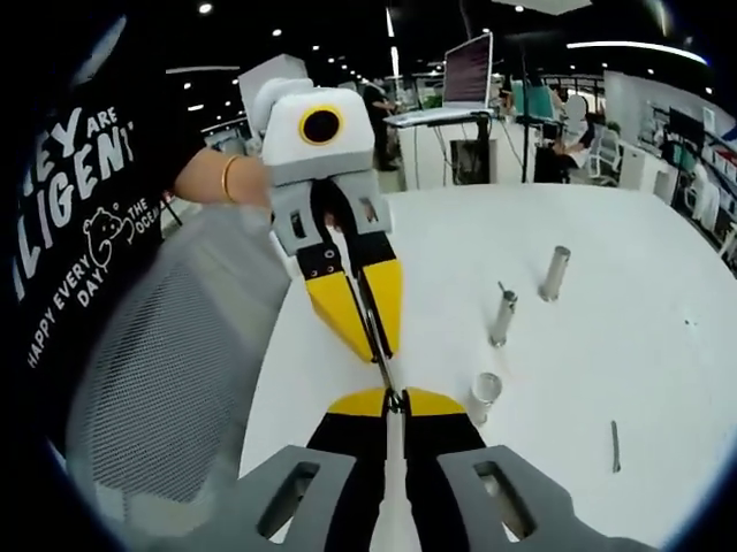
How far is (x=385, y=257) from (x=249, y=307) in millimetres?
238

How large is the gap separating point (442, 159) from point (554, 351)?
1841mm

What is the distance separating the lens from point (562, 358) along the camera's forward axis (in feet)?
0.60

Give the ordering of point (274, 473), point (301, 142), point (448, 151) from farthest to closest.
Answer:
1. point (448, 151)
2. point (301, 142)
3. point (274, 473)

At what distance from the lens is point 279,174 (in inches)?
5.51

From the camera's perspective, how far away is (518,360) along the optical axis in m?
0.20

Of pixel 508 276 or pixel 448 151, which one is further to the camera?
pixel 448 151

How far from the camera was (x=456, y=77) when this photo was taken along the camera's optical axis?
1.835 ft

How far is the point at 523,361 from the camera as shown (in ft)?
0.64

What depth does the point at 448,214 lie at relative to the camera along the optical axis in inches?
16.61

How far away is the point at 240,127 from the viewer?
3464mm

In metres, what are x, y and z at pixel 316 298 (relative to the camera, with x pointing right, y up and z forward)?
(-0.032, -0.008, 0.114)

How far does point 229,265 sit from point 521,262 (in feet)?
1.28

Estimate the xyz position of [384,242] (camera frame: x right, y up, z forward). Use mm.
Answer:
(0, 22, 137)

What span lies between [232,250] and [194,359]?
15.8 centimetres

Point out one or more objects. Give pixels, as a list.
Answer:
- thin cotter pin (390, 377)

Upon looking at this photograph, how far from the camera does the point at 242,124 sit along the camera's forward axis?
344.7cm

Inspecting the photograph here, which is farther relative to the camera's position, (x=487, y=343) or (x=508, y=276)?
(x=508, y=276)
